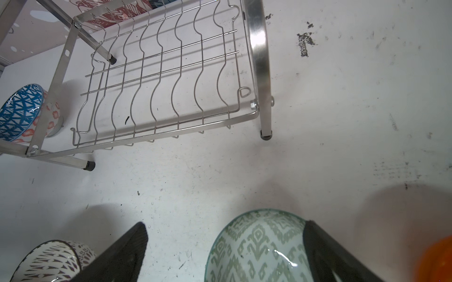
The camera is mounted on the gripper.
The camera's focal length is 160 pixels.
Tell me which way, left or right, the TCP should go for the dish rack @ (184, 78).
Left

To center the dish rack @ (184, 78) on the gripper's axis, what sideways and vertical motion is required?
Left: 7.1 cm, then up: 4.9 cm

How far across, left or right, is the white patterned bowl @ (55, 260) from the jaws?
Left: 21.0 cm

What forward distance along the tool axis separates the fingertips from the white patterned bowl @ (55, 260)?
5.2 cm

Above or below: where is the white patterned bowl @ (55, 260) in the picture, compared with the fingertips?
Below

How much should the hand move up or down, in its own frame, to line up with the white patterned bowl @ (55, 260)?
Down: 12.8 cm

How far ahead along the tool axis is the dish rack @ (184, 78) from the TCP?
24.2 cm

